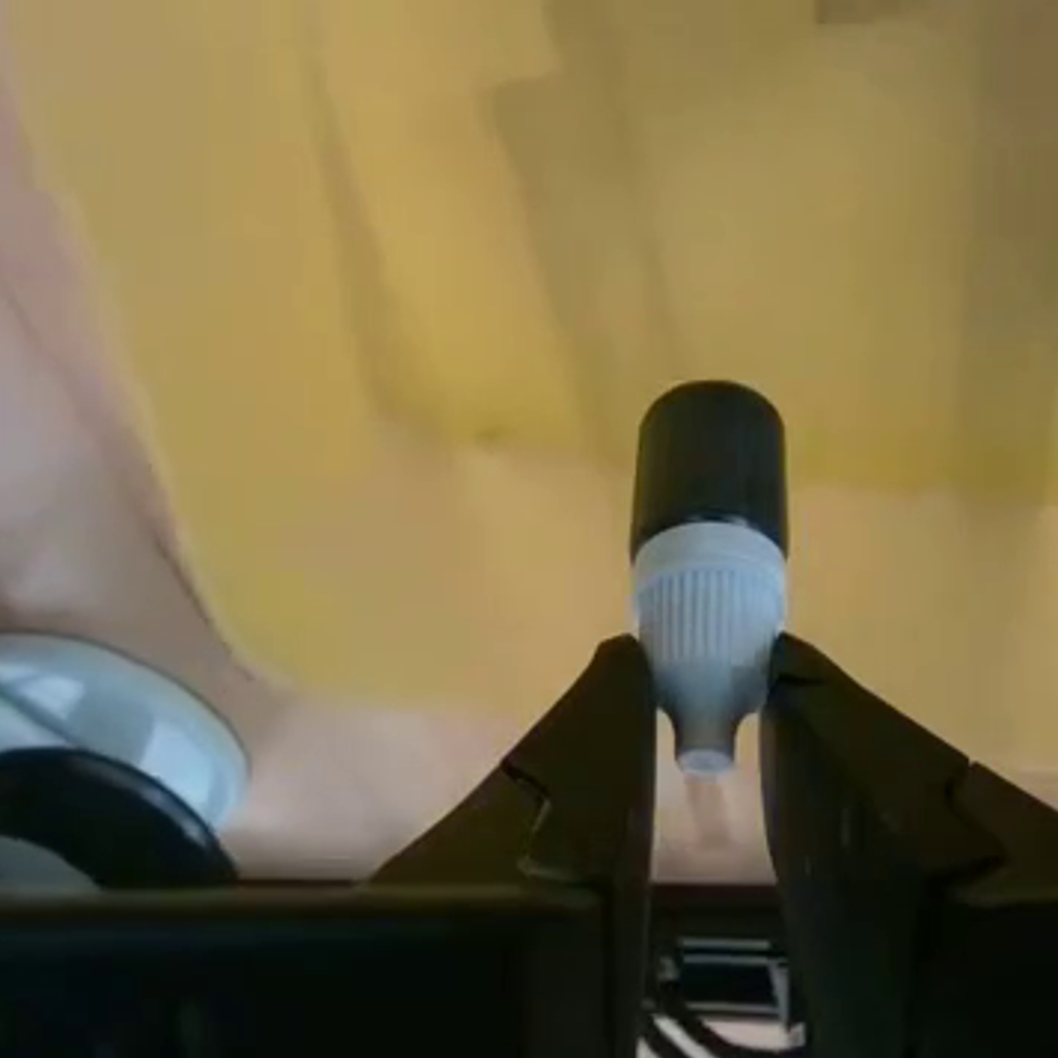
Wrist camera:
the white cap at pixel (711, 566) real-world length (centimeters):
2.7
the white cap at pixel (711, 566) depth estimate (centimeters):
10.4
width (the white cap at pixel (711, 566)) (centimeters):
1.3
